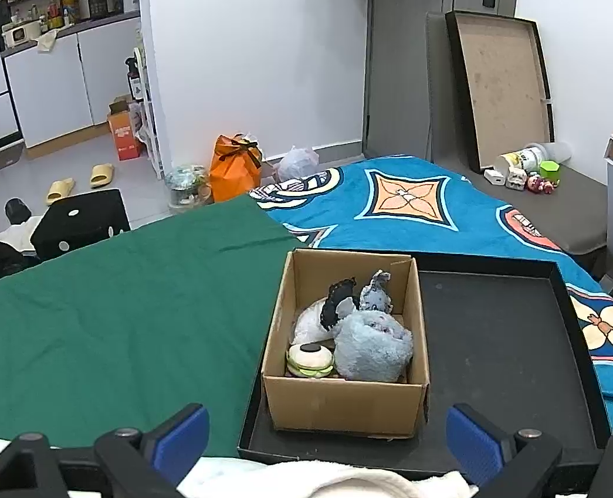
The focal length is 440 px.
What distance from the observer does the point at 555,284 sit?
1.892ft

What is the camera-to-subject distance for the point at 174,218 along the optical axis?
80.2cm

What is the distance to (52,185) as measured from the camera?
6.085 feet

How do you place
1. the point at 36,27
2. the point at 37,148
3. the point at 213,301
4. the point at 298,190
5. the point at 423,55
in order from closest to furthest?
the point at 213,301 → the point at 298,190 → the point at 423,55 → the point at 36,27 → the point at 37,148

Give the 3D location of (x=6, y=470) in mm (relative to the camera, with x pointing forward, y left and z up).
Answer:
(68, 65, -44)

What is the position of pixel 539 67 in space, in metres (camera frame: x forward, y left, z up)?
(1.050, -0.649, 0.542)

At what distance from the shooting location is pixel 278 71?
1.688 metres

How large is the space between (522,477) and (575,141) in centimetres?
125.1

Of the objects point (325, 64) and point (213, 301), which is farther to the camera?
point (325, 64)

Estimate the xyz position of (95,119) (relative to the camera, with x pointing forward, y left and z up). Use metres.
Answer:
(2.466, 1.332, 0.849)

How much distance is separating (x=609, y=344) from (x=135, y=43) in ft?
8.939

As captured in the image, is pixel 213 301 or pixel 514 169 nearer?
pixel 213 301

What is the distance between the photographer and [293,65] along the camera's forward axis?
1701 mm

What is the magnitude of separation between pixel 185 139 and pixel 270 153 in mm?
375

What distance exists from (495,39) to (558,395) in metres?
0.923

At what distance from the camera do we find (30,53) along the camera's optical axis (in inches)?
80.46

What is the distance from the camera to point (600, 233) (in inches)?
30.40

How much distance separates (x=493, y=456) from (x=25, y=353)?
2.156ft

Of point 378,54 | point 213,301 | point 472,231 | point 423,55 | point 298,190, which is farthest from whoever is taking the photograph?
point 378,54

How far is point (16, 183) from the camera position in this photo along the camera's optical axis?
6.960 ft

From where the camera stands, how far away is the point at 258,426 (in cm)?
43.3

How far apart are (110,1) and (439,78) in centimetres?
238.6
